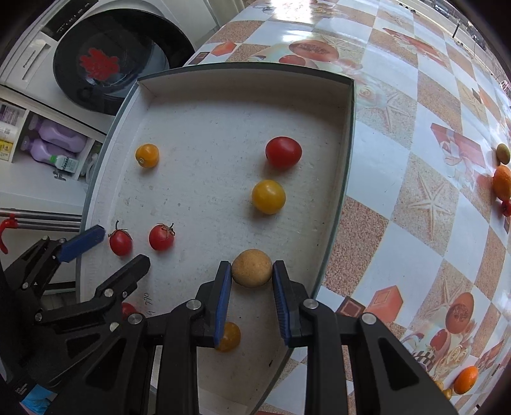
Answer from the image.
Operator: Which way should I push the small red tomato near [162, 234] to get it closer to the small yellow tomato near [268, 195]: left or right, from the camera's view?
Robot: right
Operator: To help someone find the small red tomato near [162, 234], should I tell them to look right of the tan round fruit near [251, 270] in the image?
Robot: no
